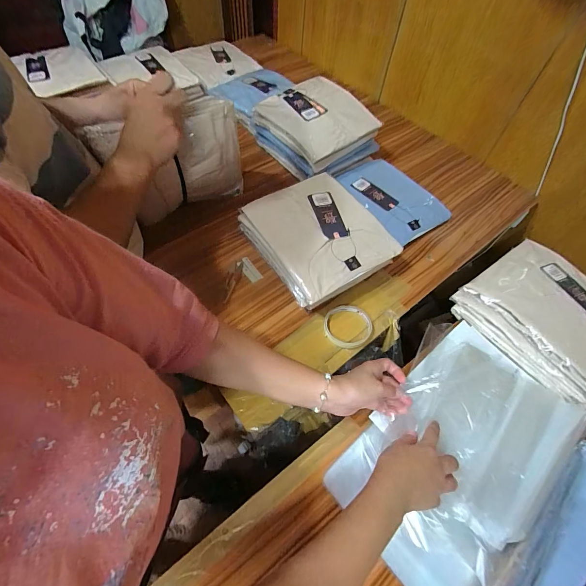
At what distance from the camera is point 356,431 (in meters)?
0.48

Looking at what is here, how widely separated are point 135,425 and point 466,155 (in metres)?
1.04

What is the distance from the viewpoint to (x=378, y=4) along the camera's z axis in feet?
3.22

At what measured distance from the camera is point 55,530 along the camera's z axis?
194 millimetres

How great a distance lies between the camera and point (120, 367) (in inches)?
9.32

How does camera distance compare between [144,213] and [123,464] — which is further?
[144,213]

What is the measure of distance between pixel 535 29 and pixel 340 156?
48.5 cm

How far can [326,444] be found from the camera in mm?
466

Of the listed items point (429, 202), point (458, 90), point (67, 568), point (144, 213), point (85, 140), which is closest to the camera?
point (67, 568)

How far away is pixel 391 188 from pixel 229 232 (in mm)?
403

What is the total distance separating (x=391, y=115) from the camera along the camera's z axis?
1.00 meters

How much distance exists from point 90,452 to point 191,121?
0.55 meters

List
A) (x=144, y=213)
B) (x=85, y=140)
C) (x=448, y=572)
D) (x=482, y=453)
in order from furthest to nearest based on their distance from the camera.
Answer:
1. (x=144, y=213)
2. (x=85, y=140)
3. (x=482, y=453)
4. (x=448, y=572)

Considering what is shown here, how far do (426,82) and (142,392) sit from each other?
110.1cm

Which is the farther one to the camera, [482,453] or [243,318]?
[243,318]

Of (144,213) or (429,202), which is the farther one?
(429,202)

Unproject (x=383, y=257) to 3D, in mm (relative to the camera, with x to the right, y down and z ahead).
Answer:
(168, -66, 574)

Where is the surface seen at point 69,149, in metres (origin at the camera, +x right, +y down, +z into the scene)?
(-0.303, -0.194, 0.420)

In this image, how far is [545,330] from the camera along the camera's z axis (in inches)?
19.96

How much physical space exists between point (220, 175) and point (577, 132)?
2.666 feet

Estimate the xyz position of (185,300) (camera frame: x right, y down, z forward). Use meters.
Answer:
(-0.125, 0.009, 0.361)

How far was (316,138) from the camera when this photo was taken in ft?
2.33

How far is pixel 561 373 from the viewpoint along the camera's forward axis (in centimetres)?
48.8
